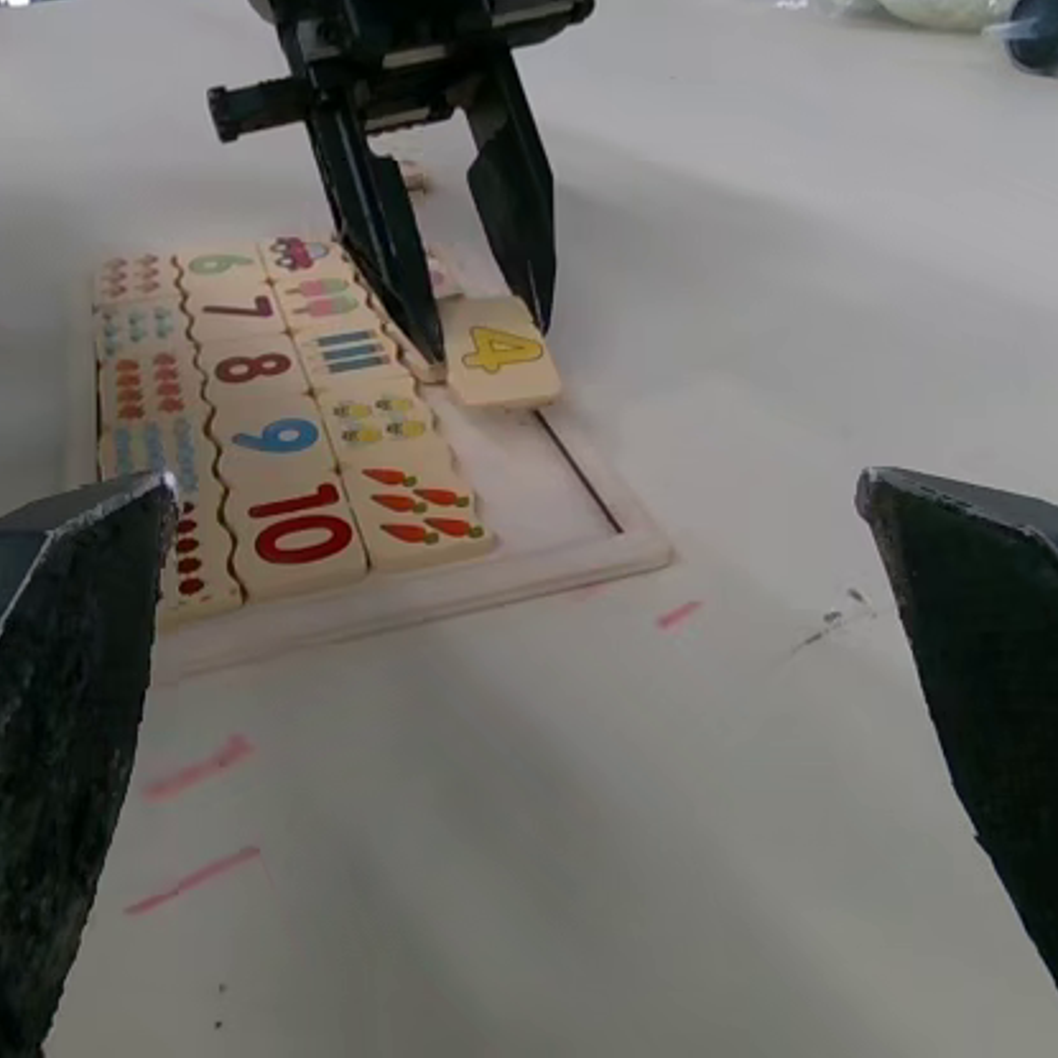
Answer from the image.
In this image, the depth of the tile @ x=500, y=368 is roughly 0.27 metres.
The breadth of the tile @ x=500, y=368 is about 0.03 metres.
Along the camera's viewing axis, the rectangular light-wood puzzle board is 0.25 metres out.
The real-world distance between the tile @ x=500, y=368 and the rectangular light-wood puzzle board @ x=358, y=503 is approximately 0.06 metres.
